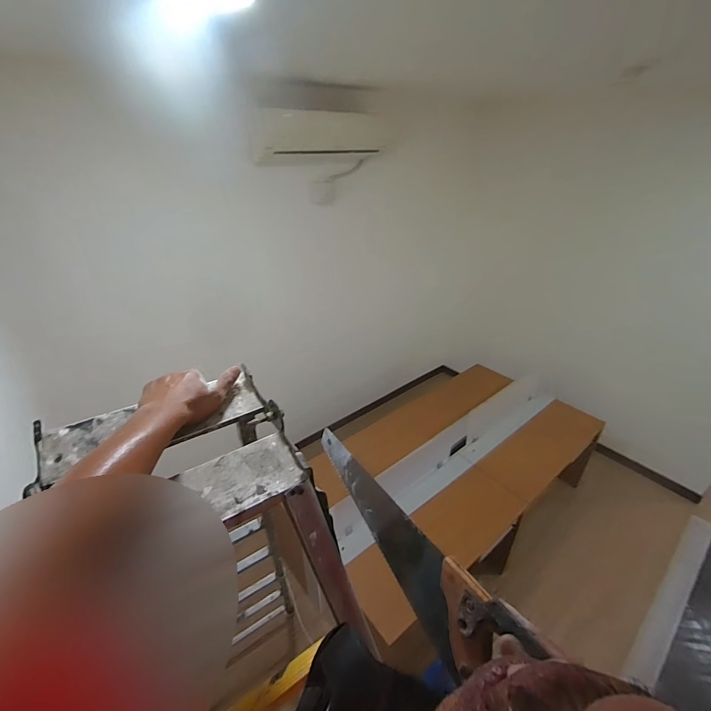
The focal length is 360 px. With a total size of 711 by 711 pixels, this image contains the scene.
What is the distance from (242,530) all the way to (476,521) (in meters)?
1.59

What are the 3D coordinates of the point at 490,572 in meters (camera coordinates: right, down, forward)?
(0.895, 1.439, 2.419)

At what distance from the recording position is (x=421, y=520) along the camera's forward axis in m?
2.24

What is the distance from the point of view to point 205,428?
52.2 cm

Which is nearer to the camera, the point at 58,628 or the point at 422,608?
the point at 58,628

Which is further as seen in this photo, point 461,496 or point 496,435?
point 496,435

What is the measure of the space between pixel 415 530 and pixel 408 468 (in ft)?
6.50

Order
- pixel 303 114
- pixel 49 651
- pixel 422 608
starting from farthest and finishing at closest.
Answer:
1. pixel 303 114
2. pixel 422 608
3. pixel 49 651

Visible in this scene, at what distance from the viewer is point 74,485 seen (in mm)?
351

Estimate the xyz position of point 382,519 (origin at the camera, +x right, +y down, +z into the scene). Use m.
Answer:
(0.042, 0.254, 0.565)

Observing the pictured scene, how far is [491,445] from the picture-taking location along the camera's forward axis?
2590 millimetres

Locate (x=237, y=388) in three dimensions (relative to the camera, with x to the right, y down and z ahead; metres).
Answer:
(-0.188, 0.053, 0.581)

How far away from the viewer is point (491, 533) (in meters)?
2.10

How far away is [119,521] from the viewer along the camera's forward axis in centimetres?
38.5

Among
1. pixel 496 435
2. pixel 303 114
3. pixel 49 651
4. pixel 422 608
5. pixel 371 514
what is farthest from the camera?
pixel 496 435

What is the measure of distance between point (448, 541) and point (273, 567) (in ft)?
3.72

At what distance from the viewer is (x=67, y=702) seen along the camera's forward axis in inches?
13.28

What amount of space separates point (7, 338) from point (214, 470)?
28.57 inches

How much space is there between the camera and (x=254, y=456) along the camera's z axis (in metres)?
0.49

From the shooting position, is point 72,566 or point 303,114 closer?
point 72,566

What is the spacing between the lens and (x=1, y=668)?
29.5cm

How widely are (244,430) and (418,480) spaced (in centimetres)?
190.6

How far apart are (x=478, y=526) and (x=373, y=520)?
1.84m
